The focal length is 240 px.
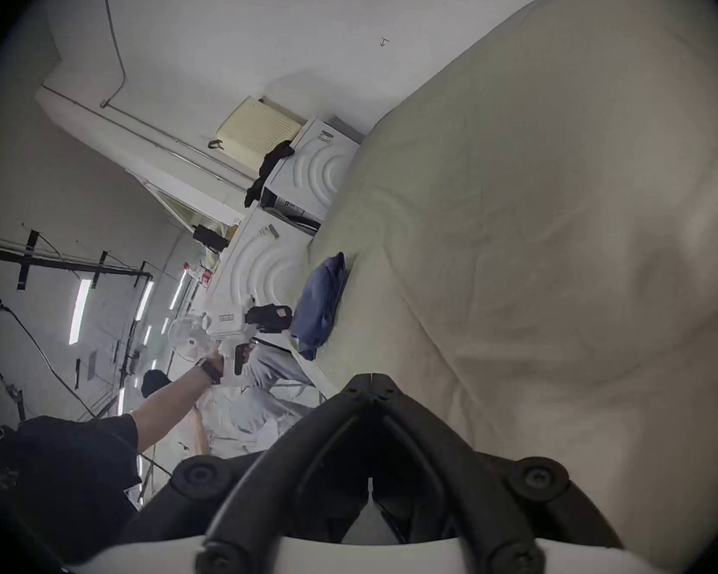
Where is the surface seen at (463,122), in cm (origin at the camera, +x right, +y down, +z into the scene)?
(17.8, -28.3, 33.1)

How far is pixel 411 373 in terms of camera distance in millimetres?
227

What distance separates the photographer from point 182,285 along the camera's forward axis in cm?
463.8

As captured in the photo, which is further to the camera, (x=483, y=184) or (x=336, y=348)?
(x=336, y=348)

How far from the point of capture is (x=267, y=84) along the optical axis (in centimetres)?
112.5

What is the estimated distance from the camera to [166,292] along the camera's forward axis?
446.2 centimetres

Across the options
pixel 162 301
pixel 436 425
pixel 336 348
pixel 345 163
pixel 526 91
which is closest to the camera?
pixel 436 425

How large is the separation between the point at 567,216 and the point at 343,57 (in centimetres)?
129.5

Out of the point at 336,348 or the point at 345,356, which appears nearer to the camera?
the point at 345,356

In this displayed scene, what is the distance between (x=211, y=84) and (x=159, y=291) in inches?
194.38

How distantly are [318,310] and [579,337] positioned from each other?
399 mm

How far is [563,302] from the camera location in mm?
125

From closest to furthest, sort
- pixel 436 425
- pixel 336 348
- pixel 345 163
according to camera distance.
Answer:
pixel 436 425 < pixel 336 348 < pixel 345 163

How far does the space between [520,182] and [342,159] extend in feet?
4.059

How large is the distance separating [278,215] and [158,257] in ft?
17.239

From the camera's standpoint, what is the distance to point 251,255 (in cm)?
104.3

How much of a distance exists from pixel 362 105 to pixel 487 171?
49.38 inches

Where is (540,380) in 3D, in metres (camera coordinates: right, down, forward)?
(0.114, 0.062, 0.120)

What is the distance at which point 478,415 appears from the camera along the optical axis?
0.488ft

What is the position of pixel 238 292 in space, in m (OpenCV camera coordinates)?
(-0.540, 0.031, 1.016)

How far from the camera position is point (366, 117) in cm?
120.4

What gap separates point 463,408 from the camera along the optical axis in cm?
16.2

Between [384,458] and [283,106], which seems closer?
[384,458]
